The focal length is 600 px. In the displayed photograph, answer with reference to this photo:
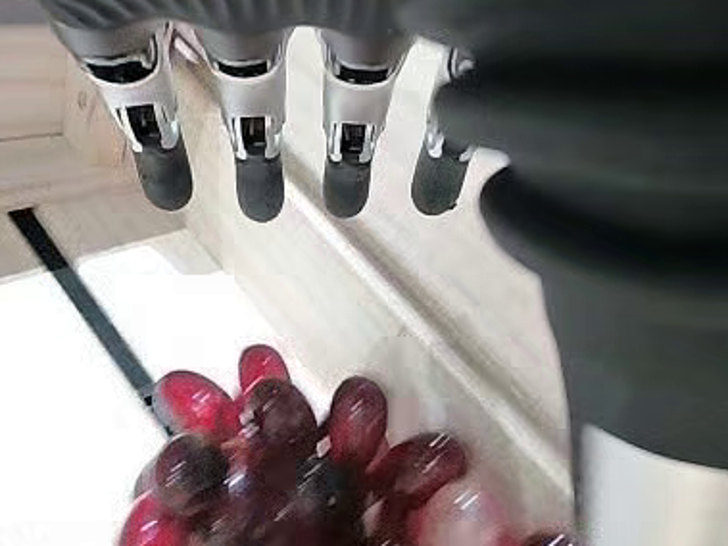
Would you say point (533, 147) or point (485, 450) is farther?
point (485, 450)

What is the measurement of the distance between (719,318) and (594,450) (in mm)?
23

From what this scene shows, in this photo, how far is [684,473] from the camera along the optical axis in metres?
0.067

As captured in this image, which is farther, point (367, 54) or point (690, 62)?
point (367, 54)

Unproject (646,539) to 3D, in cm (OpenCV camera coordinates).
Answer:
(3.3, 3.2, 7.2)

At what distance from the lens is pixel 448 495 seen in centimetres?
14.8

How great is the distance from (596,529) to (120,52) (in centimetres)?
10.3

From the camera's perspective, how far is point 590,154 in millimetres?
56

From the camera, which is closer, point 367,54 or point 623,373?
point 623,373

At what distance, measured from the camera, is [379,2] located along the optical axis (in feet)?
0.268

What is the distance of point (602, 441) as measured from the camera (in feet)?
0.233

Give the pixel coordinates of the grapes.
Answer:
[335,518]

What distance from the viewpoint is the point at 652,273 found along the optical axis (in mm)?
58

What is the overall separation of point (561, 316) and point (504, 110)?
0.87 inches

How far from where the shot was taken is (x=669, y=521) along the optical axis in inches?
2.74

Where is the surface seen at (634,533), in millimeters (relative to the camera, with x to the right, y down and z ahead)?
(32, 31, 72)

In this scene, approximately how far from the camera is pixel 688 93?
5.2cm
